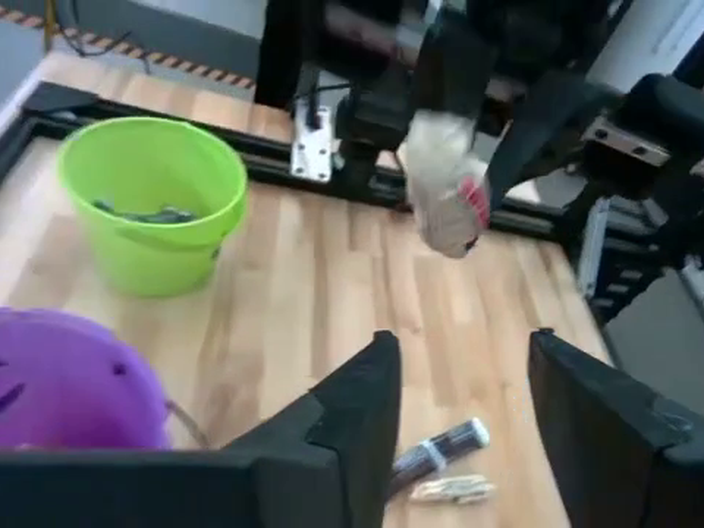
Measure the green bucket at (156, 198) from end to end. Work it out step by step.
Actual size ≈ 17.1 cm
Endpoints: (126, 117), (202, 284)
Size in the image = √((202 − 126)² + (284 − 117)²) = 183 px
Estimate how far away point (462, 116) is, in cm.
18.5
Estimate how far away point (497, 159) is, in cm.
18.4
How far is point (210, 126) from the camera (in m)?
0.639
